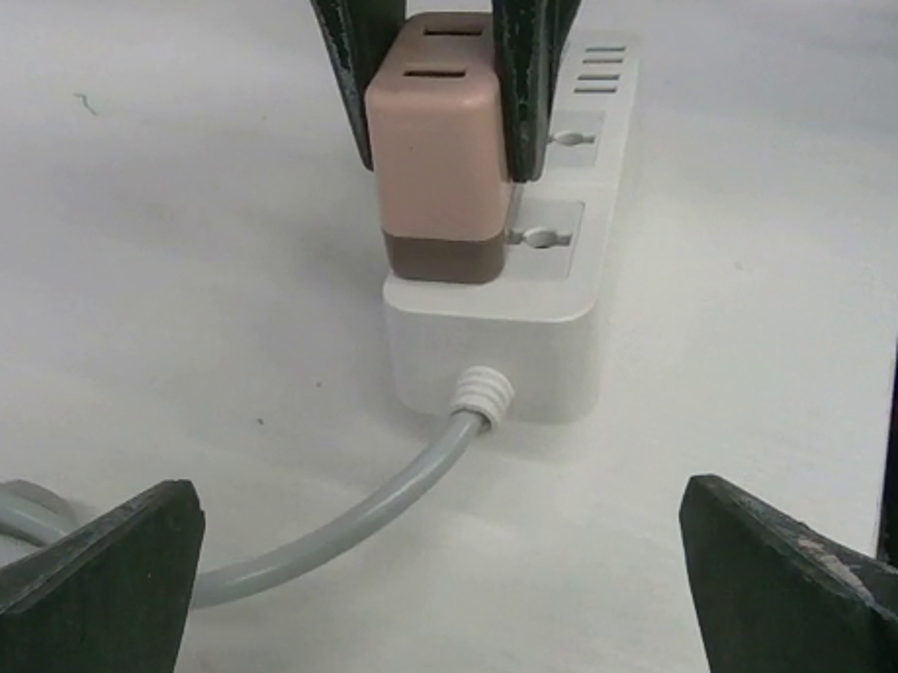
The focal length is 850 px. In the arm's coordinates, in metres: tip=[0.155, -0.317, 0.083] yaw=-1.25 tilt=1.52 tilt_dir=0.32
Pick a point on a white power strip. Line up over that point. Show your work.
White power strip: at (517, 323)
Spot straight below the gripper: (456, 643)
Error right in the picture ≈ 0.015 m
Error up in the picture ≈ 0.043 m
Picture right, in the arm's axes = (cos(yaw), sin(yaw)) = (cos(-1.25), sin(-1.25)) = (0.315, -0.949)
Picture up, in the arm's axes = (-sin(yaw), cos(yaw)) = (0.949, 0.315)
Move = error right × picture right + error up × picture up = 0.015 × (0.315, -0.949) + 0.043 × (0.949, 0.315) = (0.046, -0.001) m
Goal = tip + move = (0.155, -0.317) + (0.046, -0.001) = (0.201, -0.318) m
Length of the move = √(0.046² + (-0.001)²) = 0.046 m
Lined up already (within 0.02 m)? 0.046 ≥ 0.02, so no
